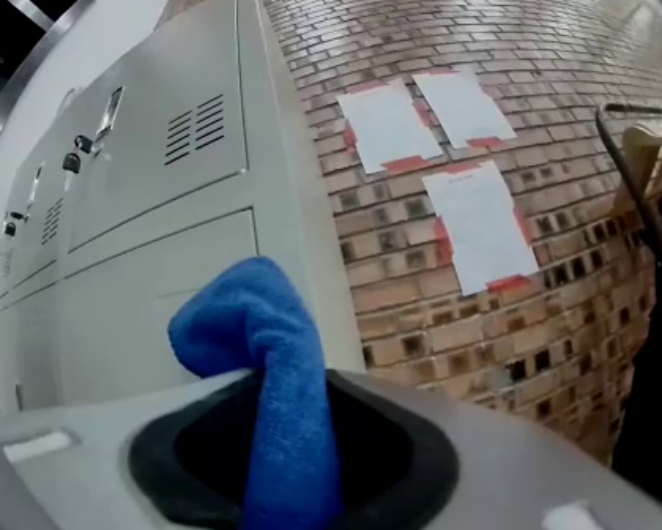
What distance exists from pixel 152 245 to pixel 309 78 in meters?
0.831

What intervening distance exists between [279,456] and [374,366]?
1.614ft

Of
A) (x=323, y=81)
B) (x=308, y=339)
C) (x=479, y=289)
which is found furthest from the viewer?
(x=323, y=81)

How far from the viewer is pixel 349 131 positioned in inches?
24.69

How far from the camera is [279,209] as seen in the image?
0.149m

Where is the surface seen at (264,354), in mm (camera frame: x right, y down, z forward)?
(-28, 39, 96)

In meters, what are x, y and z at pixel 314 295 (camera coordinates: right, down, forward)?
(-0.010, 0.018, 0.140)

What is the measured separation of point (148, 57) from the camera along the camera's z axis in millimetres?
239

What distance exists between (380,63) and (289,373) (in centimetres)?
94.1

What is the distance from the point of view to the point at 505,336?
48.8cm

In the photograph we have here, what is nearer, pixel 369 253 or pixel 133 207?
pixel 133 207

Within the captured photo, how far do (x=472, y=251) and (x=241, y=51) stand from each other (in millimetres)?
579

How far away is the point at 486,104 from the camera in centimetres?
58.2

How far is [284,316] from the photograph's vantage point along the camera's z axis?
0.101 meters

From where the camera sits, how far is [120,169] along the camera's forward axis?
0.190m

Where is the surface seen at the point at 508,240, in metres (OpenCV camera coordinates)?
(0.432, -0.054, 0.520)

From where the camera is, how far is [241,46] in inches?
7.65

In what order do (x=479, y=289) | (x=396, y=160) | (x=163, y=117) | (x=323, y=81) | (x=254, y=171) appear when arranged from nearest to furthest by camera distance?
(x=254, y=171)
(x=163, y=117)
(x=479, y=289)
(x=396, y=160)
(x=323, y=81)

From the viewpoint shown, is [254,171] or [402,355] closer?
[254,171]

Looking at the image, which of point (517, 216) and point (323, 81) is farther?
point (323, 81)

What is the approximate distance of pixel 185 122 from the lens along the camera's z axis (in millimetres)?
183

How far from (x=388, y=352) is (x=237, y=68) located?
56.6 centimetres

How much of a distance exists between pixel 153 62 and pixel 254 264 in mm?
401
